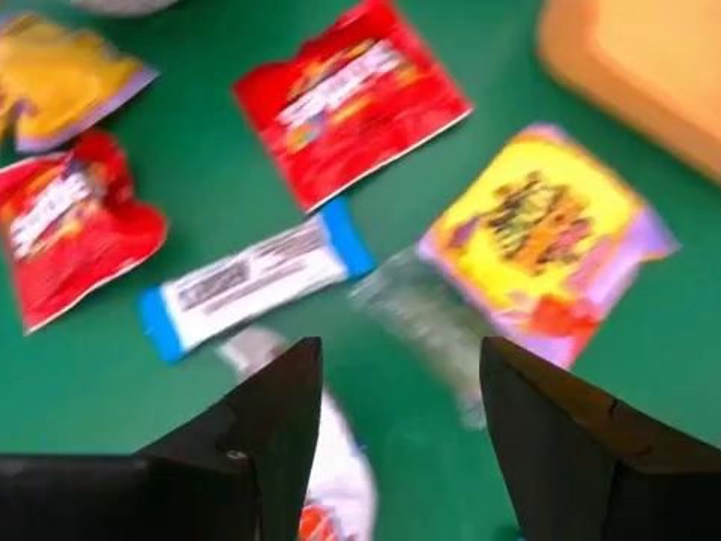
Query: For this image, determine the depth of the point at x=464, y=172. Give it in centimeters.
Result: Depth: 21.4 centimeters.
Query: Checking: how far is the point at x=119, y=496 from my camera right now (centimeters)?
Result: Its depth is about 3.6 centimeters.
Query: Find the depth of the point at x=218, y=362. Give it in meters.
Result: 0.199 meters, roughly.
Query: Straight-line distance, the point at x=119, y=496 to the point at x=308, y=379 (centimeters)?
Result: It comes to 5.0 centimeters.
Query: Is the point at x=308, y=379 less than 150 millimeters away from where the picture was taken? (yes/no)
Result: yes
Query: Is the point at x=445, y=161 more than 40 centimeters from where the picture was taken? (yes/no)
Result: no
